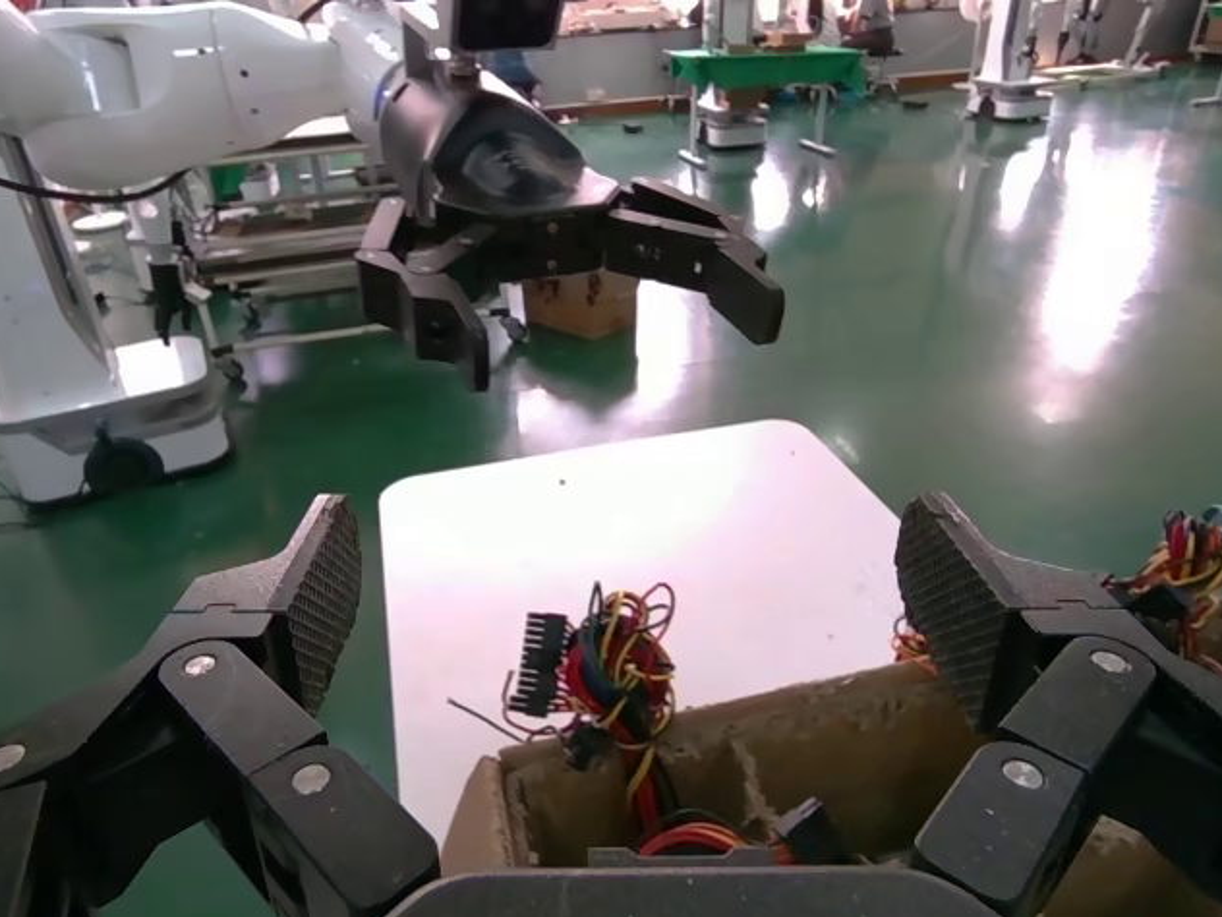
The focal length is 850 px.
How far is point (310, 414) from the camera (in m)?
2.517
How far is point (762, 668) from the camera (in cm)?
72.9
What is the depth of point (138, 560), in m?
1.982
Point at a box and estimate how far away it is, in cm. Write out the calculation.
Location: (582, 304)
Edge pixels: (524, 304), (635, 304)
Span in the image = 635 - 524 = 111 px
Actual span ≈ 38.3 cm
Depth = focal length × actual span / span in the image = 850 × 38.3 / 111 = 293.3 cm
